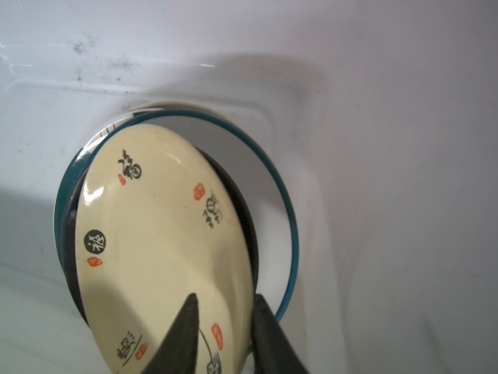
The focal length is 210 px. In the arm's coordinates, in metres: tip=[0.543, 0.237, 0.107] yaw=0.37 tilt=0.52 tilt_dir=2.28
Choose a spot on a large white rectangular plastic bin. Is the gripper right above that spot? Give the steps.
Large white rectangular plastic bin: pixel (16, 97)
Going straight down, the gripper lands at: (221, 305)
Gap right in the picture ≈ -0.254 m
Gap up in the picture ≈ 0.145 m
Picture right, in the arm's axes = (cos(yaw), sin(yaw)) = (cos(0.37), sin(0.37)) = (0.932, 0.362)
Picture up, in the arm's axes = (-sin(yaw), cos(yaw)) = (-0.362, 0.932)
Move = gap right × picture right + gap up × picture up = -0.254 × (0.932, 0.362) + 0.145 × (-0.362, 0.932) = (-0.289, 0.043) m
Goal = tip + move = (0.543, 0.237) + (-0.289, 0.043) = (0.254, 0.280) m
Length of the move = √((-0.289)² + 0.043²) = 0.292 m
Lined up (within 0.02 m)? 0.292 ≥ 0.02, so no
